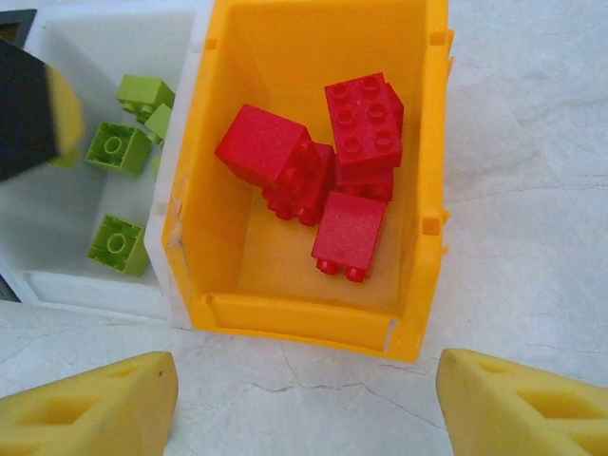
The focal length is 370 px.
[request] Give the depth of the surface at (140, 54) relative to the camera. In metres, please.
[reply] 0.242
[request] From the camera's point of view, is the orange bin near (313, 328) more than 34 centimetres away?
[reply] no
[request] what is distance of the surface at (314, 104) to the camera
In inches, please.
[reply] 10.2
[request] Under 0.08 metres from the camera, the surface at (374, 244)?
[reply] no
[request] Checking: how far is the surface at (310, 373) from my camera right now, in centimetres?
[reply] 22.0
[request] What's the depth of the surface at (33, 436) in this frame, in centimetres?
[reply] 5.7
